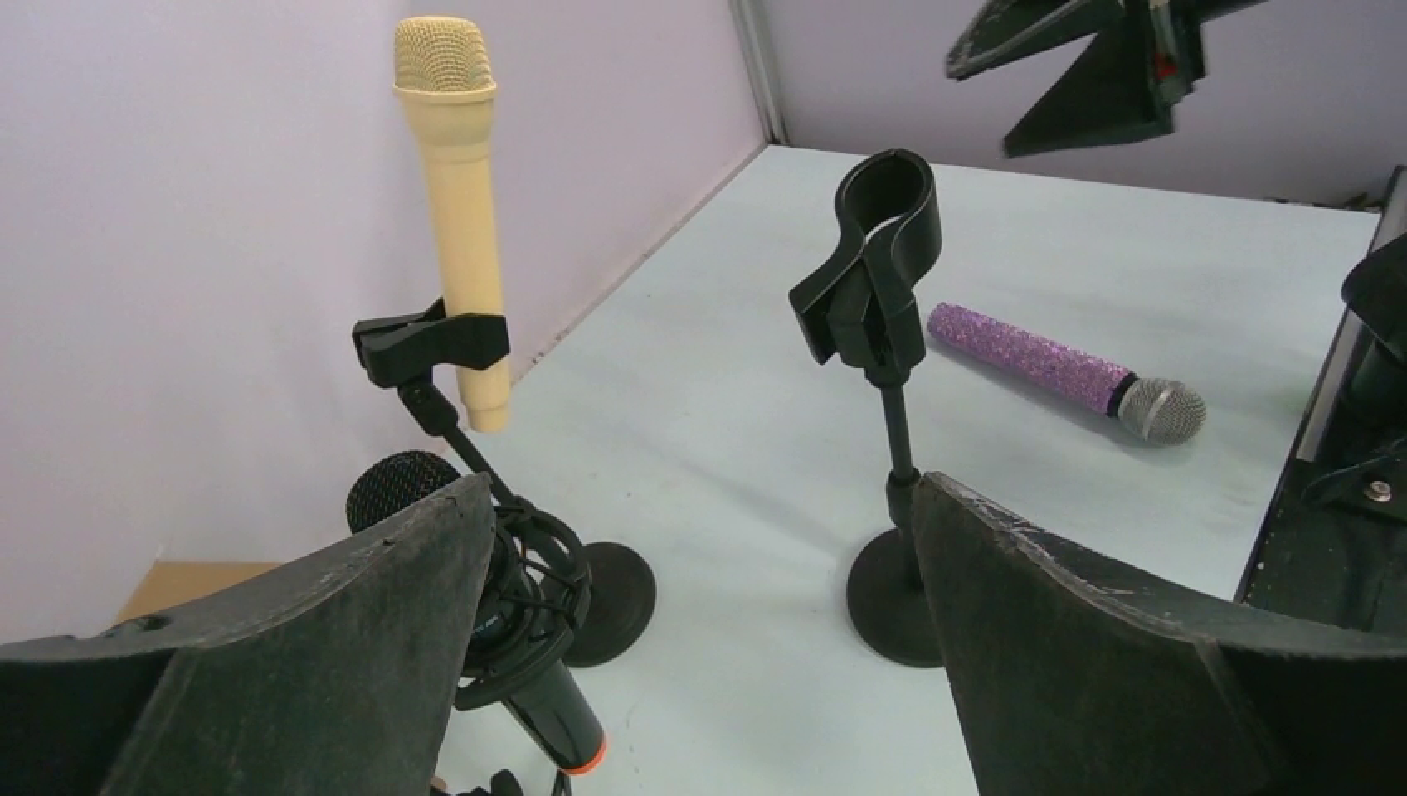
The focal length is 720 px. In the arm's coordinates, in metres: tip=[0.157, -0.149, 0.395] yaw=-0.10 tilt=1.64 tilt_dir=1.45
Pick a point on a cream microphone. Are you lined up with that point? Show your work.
Cream microphone: pixel (447, 87)
Going straight down, the gripper lands: below the image
Offset right in the image ≈ -0.121 m
Offset up in the image ≈ 0.252 m
Image right, in the arm's axes = (cos(yaw), sin(yaw)) = (cos(-0.10), sin(-0.10)) = (0.995, -0.100)
Image up, in the arm's axes = (-sin(yaw), cos(yaw)) = (0.100, 0.995)
Move = offset right × image right + offset up × image up = -0.121 × (0.995, -0.100) + 0.252 × (0.100, 0.995) = (-0.095, 0.263) m
New position = tip + move = (0.157, -0.149) + (-0.095, 0.263) = (0.062, 0.114) m
Length of the move = √((-0.095)² + 0.263²) = 0.280 m
Lined up (within 0.02 m)? 0.280 ≥ 0.02, so no
